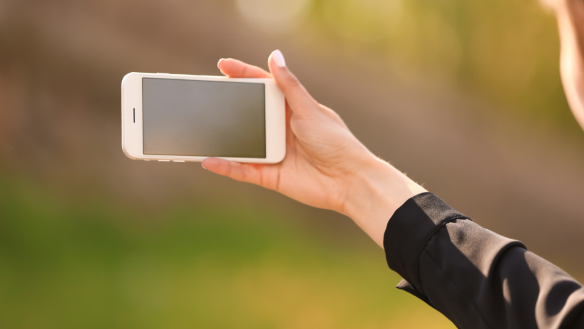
Input: How far would I have to move to get from the sleeve cuff located at (414, 233) to the white smartphone located at (202, 118) in a straight line? Answer in a sentence.
Output: A string stretched from the sleeve cuff located at (414, 233) to the white smartphone located at (202, 118) would measure 8 inches.
Input: How far would I have to move to get from the spot at (166, 51) to the spot at (211, 190) in a straight line? Answer in a sentence.
Output: A string stretched from the spot at (166, 51) to the spot at (211, 190) would measure 7 inches.
Input: How far would I have to move to get from the spot at (323, 129) to the spot at (163, 91) in a straight line? Answer in a sentence.
Output: A string stretched from the spot at (323, 129) to the spot at (163, 91) would measure 6 inches.
Input: How far does the white smartphone located at (202, 118) lie from the point of view of this shot? Answer in a sentence.
Output: As far as I can tell, the white smartphone located at (202, 118) is 16 inches from the camera.
Input: Tell me how far into the scene the spot at (163, 91) sits, measured from the camera. Answer in a sentence.
Output: As far as I can tell, the spot at (163, 91) is 15 inches from the camera.
Input: Would you say the spot at (211, 190) or the sleeve cuff is farther from the camera? Answer in a sentence.
Output: Of the pair the spot at (211, 190) and the sleeve cuff, the one farther out is the spot at (211, 190).
Input: How far from the camera would you say the spot at (323, 129) is? Answer in a sentence.
Output: The camera's distance to the spot at (323, 129) comes out to 15 inches.
Input: From the camera, how far is the spot at (166, 51)? Answer in a sentence.
Output: The scene depth at the spot at (166, 51) is 21 inches.
